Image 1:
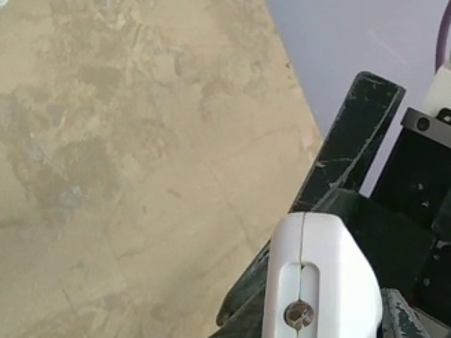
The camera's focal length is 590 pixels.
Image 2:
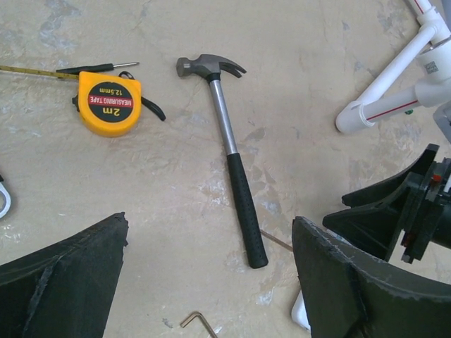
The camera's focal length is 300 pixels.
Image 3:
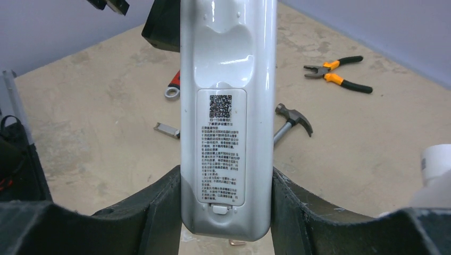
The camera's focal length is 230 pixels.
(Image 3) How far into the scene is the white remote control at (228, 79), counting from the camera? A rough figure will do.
About 107 millimetres.
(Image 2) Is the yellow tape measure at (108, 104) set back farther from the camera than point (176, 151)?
No.
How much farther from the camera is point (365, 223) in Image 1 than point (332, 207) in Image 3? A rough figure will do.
160 millimetres.
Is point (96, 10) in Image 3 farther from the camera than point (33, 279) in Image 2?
Yes.
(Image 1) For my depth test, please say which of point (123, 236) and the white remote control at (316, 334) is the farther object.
Point (123, 236).
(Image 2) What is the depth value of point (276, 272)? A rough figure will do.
About 347 millimetres.
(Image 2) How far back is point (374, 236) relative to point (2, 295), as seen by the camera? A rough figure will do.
About 244 millimetres.
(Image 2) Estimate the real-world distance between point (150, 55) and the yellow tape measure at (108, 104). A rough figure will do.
About 85 millimetres.
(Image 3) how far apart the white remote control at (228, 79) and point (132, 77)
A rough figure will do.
About 477 millimetres.
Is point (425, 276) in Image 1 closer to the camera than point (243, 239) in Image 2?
Yes.
